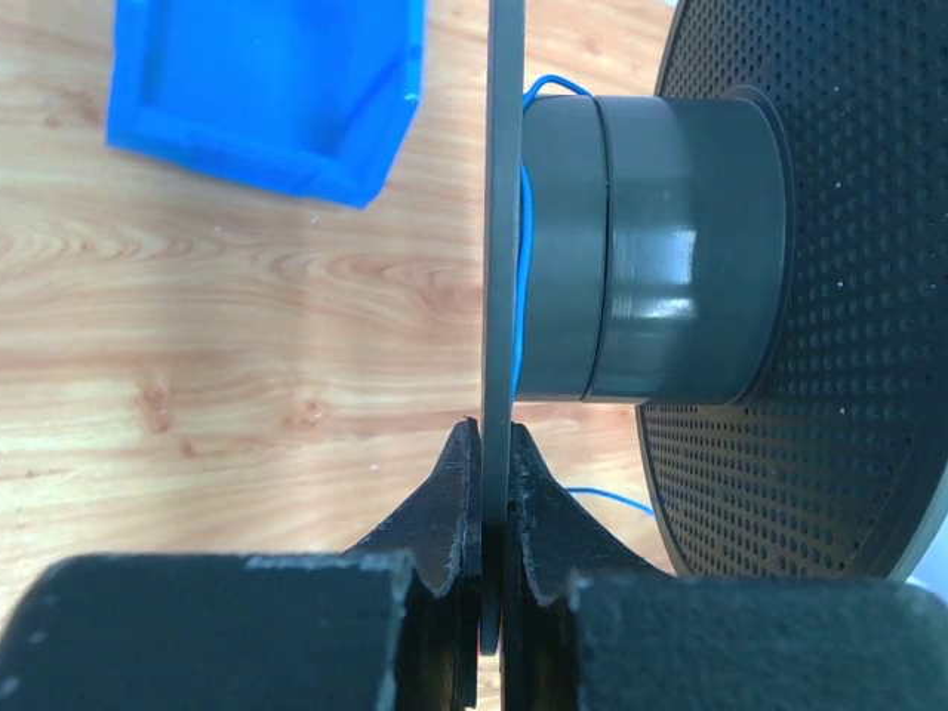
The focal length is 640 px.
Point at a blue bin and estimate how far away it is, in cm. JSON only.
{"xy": [267, 88], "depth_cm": 43.4}
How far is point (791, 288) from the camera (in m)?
0.135
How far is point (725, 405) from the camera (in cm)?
16.2
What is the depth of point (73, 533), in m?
0.340
